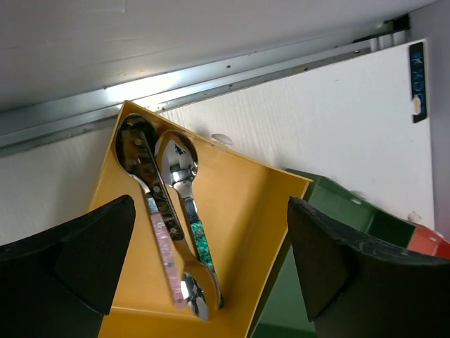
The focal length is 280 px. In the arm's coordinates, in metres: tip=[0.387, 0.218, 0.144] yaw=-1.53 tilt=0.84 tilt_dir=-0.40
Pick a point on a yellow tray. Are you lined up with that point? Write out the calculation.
Yellow tray: at (241, 193)
Where the gripper would land if lowered straight down: (164, 175)
Error right in the picture: about 0.094 m
Error up in the picture: about -0.032 m
Picture right, in the arm's axes = (cos(yaw), sin(yaw)) = (cos(-1.53), sin(-1.53)) = (0.041, -0.999)
Picture up, in the arm's axes = (-sin(yaw), cos(yaw)) = (0.999, 0.041)
Move = error right * picture right + error up * picture up = 0.094 * (0.041, -0.999) + (-0.032) * (0.999, 0.041) = (-0.028, -0.095) m
Target = tip + move = (0.387, 0.218) + (-0.028, -0.095) = (0.359, 0.123) m
Length of the move = sqrt((-0.028)^2 + (-0.095)^2) = 0.099 m
Lined up (within 0.02 m)? 0.099 >= 0.02, so no
